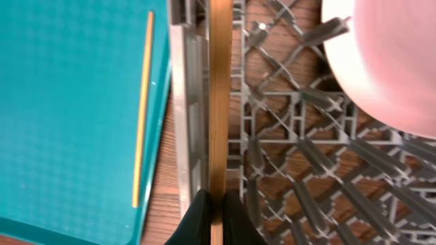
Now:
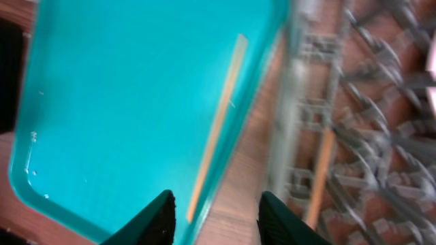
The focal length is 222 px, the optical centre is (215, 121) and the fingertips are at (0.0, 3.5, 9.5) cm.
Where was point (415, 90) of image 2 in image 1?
[318, 46]
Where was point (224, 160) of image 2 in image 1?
[153, 141]
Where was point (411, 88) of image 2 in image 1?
[314, 44]
